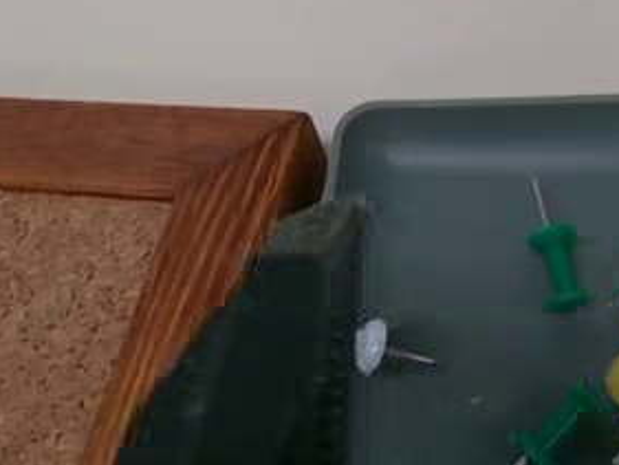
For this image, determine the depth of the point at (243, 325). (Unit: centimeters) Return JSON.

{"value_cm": 7.1}

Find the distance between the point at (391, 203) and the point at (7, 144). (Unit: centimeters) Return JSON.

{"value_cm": 7.3}

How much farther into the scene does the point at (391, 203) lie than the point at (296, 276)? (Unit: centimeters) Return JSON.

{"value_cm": 7.3}

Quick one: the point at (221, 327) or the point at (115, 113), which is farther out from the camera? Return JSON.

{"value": "point at (115, 113)"}

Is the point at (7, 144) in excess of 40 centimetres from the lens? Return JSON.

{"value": false}

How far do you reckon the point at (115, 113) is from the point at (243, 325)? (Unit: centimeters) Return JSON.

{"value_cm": 10.5}

